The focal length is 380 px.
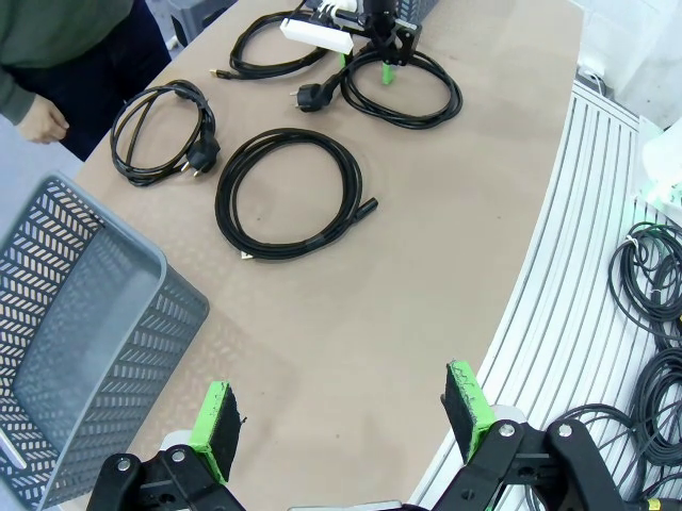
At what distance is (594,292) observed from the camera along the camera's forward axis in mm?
571

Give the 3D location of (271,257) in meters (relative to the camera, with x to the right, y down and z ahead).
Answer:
(-0.082, -0.020, 0.405)

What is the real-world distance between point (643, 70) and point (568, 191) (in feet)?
2.493

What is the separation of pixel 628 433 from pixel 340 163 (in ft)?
2.057

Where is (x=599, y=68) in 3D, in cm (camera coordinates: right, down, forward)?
(83.9, -69.3, 96.1)

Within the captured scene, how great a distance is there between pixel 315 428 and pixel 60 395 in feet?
1.065

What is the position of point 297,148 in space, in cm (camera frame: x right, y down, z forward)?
(-6.3, -15.9, 45.9)

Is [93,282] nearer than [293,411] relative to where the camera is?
No

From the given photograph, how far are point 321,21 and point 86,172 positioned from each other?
1.275ft

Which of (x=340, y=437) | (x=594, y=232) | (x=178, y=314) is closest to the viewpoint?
(x=178, y=314)

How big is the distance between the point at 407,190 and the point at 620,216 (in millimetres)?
487

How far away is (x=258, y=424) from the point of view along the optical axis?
1.205 feet

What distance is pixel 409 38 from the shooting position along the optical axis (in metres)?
0.368

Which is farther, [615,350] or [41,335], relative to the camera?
[615,350]

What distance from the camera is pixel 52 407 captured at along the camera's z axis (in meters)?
0.362

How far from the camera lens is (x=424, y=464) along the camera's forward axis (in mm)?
355

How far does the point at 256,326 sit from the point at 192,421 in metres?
0.126

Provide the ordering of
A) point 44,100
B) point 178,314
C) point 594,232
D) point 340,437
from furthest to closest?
1. point 594,232
2. point 44,100
3. point 340,437
4. point 178,314

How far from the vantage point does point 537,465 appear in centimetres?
8.9

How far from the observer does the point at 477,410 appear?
105 millimetres

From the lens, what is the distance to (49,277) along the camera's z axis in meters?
0.381

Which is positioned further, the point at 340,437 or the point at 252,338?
the point at 252,338

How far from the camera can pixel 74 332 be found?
15.39 inches
